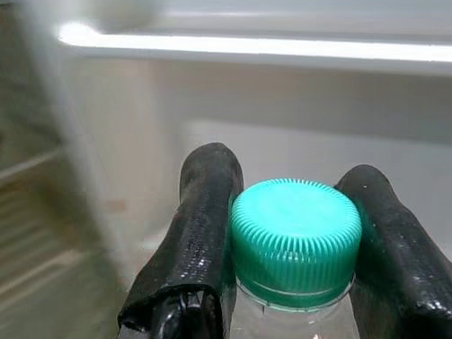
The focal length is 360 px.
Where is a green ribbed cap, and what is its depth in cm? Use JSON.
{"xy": [297, 228], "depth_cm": 7.0}
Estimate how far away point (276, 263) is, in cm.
6.8
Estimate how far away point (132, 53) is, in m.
0.23
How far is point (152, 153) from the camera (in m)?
0.34
